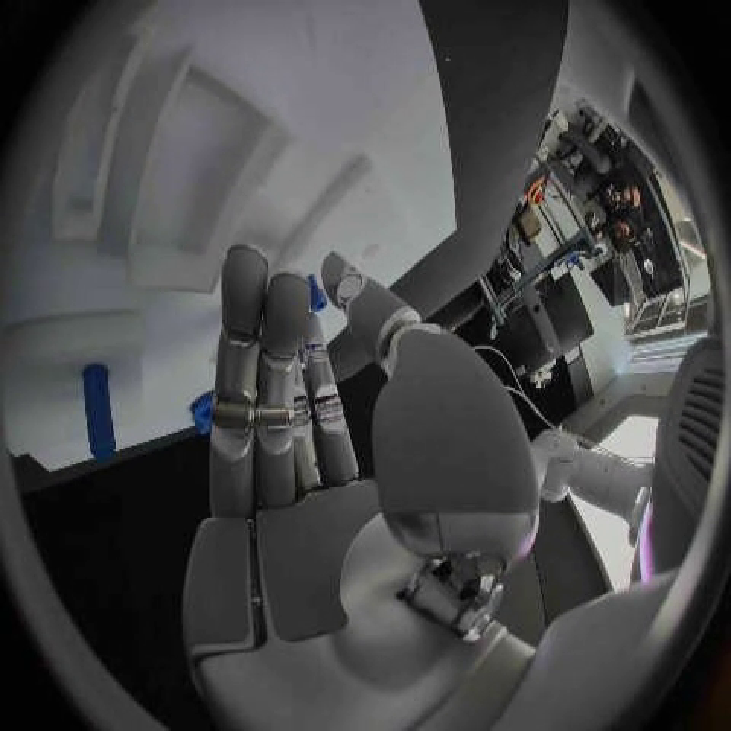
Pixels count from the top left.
Q: How far is the spot at pixel (291,210) from where the picture was taken? (in inches)
A: about 3.5 in
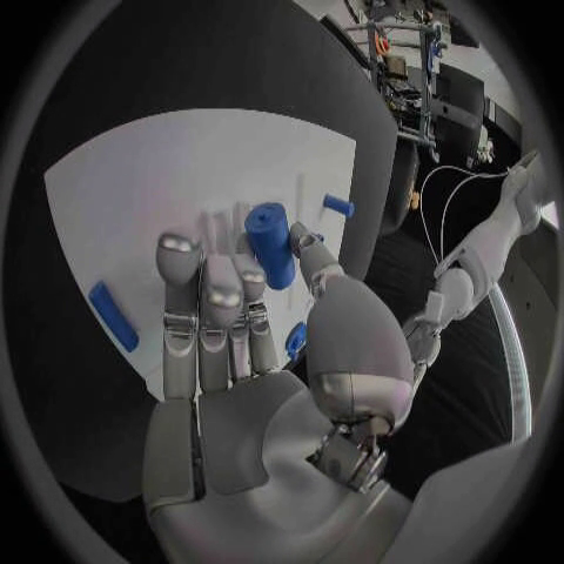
Q: How far is the spot at pixel (147,185) from where the picture was taken? (in inches)
A: about 3.0 in
